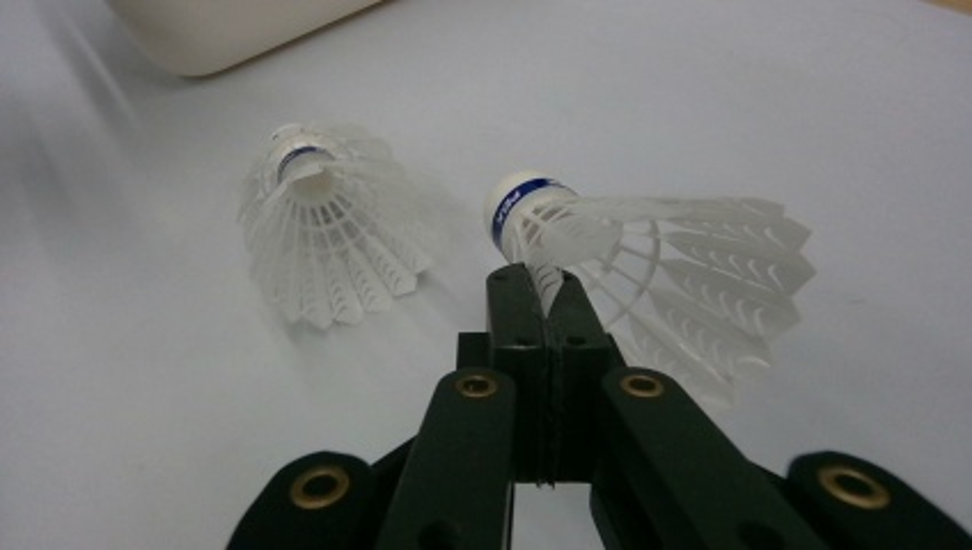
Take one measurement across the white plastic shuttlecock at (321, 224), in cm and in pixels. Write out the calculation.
True span ≈ 7.5 cm
Edges: (245, 243), (419, 200)
Span in pixels = sqrt((419 - 245)^2 + (243 - 200)^2) = 179 px
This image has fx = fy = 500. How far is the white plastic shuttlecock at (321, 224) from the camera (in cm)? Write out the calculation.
Depth = focal length * true span / span in pixels = 500 * 7.5 / 179 = 20.9 cm
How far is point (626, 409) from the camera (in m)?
0.062
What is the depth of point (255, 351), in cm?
18.6
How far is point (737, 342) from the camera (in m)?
0.117
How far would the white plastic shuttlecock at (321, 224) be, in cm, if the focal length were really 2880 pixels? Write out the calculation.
Depth = focal length * true span / span in pixels = 2880 * 7.5 / 179 = 120.7 cm
